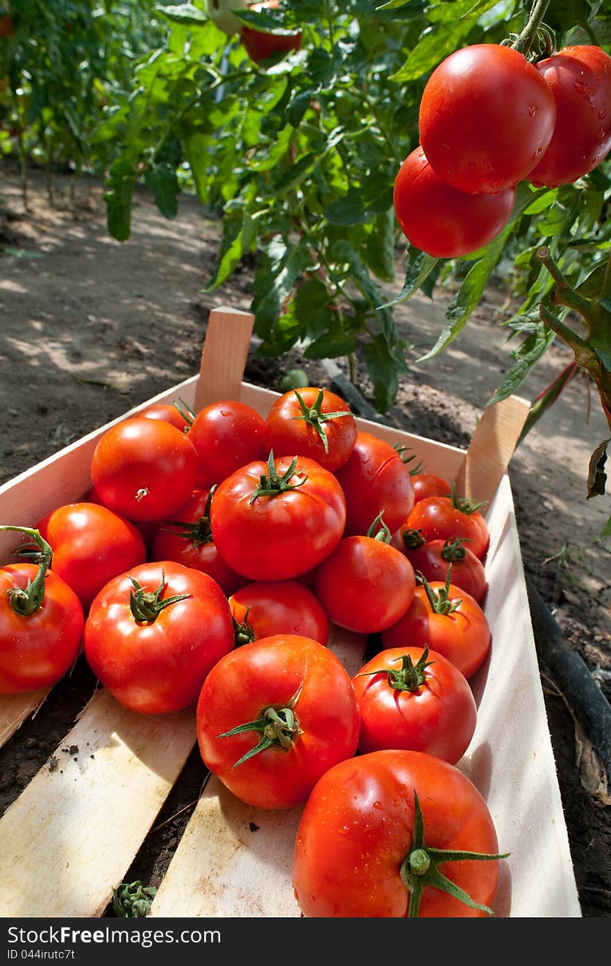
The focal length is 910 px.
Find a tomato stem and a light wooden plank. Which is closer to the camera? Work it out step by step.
Tomato stem: pixel (429, 867), depth ≈ 35.7 cm
Light wooden plank: pixel (491, 448), depth ≈ 68.9 cm
Compare the depths: 35.7 < 68.9
Closer: tomato stem
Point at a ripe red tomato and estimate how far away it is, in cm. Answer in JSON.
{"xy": [394, 840], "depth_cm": 36.4}
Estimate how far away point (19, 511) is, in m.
0.541
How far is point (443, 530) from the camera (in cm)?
61.7
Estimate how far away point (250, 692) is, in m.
0.422
